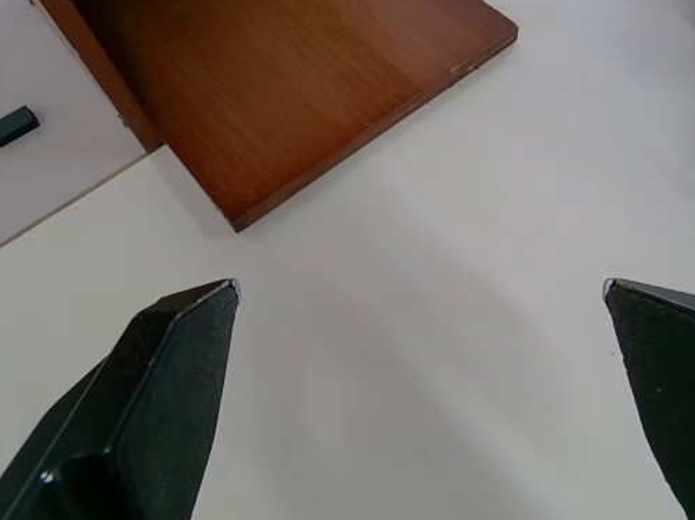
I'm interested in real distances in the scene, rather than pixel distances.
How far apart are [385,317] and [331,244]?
1.67 inches

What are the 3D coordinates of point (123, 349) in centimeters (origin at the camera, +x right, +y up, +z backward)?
(-2.9, -1.2, -7.2)

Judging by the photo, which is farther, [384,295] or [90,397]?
[384,295]

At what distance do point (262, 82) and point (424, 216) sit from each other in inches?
4.37

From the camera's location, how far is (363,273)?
0.230 m

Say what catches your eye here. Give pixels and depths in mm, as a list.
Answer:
- small USB stick (3, 130): 300 mm

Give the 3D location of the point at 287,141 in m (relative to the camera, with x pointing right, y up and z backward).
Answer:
(-0.028, 0.055, -0.258)

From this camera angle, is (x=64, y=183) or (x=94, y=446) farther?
(x=64, y=183)

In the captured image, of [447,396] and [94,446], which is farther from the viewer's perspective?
[447,396]

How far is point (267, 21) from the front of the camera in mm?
298

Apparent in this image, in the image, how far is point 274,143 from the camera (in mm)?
259

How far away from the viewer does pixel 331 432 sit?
199 mm

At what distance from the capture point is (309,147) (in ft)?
0.835

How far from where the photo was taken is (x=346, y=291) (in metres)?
0.227

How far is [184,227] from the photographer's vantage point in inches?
10.08

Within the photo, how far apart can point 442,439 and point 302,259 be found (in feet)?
0.312

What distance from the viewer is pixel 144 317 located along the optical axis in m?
0.079

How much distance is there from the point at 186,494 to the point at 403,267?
0.529ft
